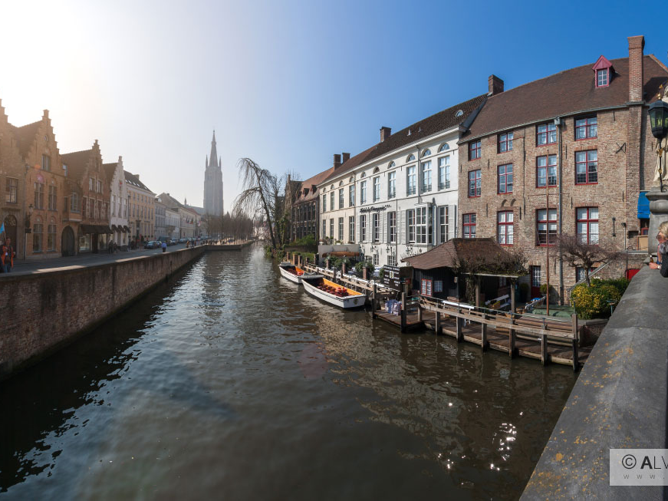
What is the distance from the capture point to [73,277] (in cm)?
1446

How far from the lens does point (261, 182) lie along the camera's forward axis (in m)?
45.4

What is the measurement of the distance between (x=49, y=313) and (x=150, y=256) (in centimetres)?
1458

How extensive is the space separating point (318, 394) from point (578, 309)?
9948 millimetres

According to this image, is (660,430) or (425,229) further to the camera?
(425,229)

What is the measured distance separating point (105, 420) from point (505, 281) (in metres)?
17.1

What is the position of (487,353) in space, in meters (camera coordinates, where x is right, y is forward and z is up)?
(5.64, 13.45, -3.76)

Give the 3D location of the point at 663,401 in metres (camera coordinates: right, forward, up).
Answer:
(1.99, 2.19, -0.91)

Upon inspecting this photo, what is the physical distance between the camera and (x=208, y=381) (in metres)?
11.2

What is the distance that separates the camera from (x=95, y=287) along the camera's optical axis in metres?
16.6

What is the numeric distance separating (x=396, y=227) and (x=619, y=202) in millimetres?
14397

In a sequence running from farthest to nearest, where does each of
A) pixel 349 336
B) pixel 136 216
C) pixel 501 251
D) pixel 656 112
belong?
pixel 136 216
pixel 501 251
pixel 349 336
pixel 656 112

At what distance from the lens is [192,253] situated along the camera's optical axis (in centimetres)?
5201

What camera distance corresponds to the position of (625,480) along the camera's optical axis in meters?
1.80

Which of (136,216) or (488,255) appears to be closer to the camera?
(488,255)

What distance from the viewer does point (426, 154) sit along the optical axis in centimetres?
2572

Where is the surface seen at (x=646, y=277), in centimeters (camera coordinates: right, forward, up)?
(430, 498, -37)

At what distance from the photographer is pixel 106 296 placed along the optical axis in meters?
18.0

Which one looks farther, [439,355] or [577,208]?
[577,208]

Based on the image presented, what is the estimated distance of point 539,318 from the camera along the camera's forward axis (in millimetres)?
13269

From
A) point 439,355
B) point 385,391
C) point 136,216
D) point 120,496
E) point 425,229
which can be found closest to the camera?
point 120,496

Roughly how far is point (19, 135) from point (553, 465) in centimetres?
4285

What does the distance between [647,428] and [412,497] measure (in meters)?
5.56
